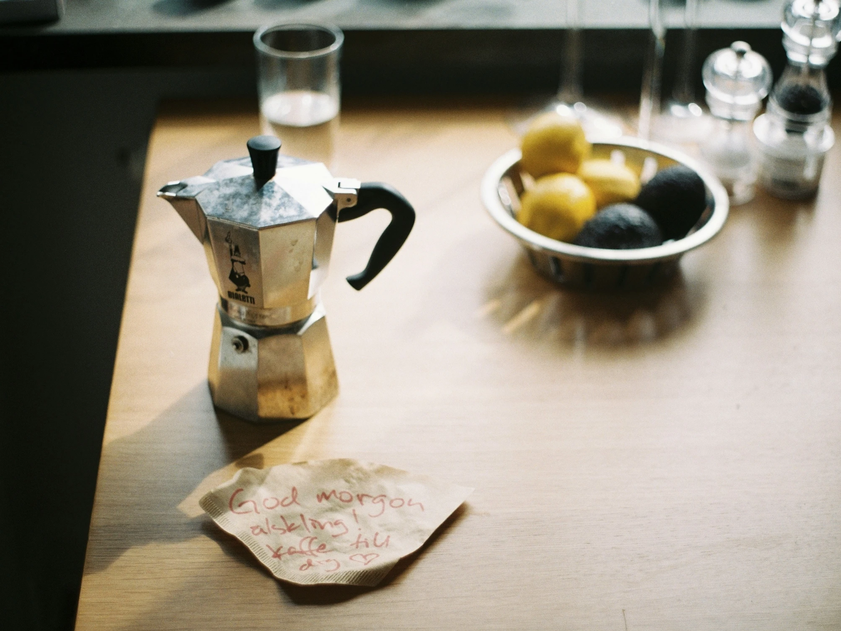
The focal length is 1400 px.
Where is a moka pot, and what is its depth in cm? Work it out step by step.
Position in the image: (278, 271)
Opposite edges: (267, 419), (279, 142)
Size in the image = √((279 − 267)² + (419 − 142)²) = 277 px
True size ≈ 18.0 cm
Depth = focal length × true size / size in the image = 1400 × 18.0 / 277 = 91.0 cm
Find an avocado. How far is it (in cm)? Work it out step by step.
Position in the image: (619, 228)
Opposite edges: (577, 233), (658, 227)
Size in the image = √((658 − 577)² + (233 − 227)²) = 81 px
True size ≈ 6.1 cm
Depth = focal length × true size / size in the image = 1400 × 6.1 / 81 = 105.4 cm
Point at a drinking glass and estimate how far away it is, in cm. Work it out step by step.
Position in the image: (300, 86)
Opposite edges: (292, 24), (309, 159)
Size in the image = √((309 − 292)² + (159 − 24)²) = 136 px
True size ≈ 11.2 cm
Depth = focal length × true size / size in the image = 1400 × 11.2 / 136 = 115.3 cm
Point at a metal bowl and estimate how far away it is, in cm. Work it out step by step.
Position in the image: (592, 258)
Opposite edges: (496, 220), (726, 219)
Size in the image = √((726 − 496)² + (220 − 219)²) = 230 px
True size ≈ 17.7 cm
Depth = focal length × true size / size in the image = 1400 × 17.7 / 230 = 107.7 cm
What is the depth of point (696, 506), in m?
0.916
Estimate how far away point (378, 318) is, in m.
1.056
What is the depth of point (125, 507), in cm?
90.4
